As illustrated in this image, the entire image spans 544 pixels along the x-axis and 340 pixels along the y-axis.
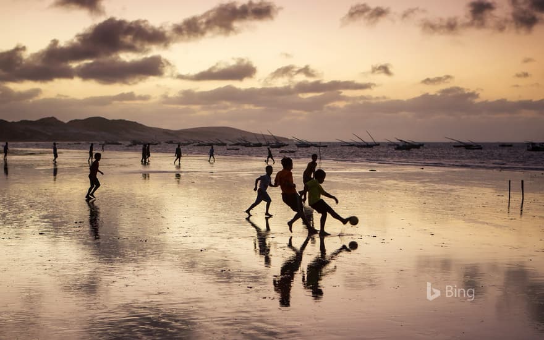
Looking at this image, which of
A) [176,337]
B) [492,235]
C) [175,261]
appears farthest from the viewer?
[492,235]

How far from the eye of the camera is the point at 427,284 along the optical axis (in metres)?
7.67

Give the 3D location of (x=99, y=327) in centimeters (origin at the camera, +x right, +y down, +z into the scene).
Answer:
(-188, 171, 580)

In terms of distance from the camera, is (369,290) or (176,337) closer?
(176,337)

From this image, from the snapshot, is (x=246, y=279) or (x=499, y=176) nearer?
(x=246, y=279)

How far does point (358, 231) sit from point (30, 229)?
751 centimetres

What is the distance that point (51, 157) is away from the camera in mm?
60094

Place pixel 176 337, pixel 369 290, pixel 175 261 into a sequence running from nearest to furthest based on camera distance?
pixel 176 337 → pixel 369 290 → pixel 175 261

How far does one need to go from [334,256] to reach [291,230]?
8.54 feet

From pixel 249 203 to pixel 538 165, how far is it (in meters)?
45.0

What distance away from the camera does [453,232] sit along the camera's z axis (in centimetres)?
1209

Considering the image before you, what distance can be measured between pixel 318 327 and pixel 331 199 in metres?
13.6

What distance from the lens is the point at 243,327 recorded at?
5.86m

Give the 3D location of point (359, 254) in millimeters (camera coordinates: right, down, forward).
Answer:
(1598, 1542, 9742)

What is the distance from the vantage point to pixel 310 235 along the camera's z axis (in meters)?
11.7

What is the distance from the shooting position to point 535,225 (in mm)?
13289

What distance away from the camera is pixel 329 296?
23.1ft

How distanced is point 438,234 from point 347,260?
3560mm

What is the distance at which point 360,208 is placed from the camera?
16.5 m

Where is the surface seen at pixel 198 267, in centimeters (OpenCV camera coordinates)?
(-118, 157, 860)

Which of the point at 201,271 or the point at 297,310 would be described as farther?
the point at 201,271

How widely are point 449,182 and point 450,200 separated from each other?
9661mm

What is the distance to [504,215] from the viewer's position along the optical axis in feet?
49.5
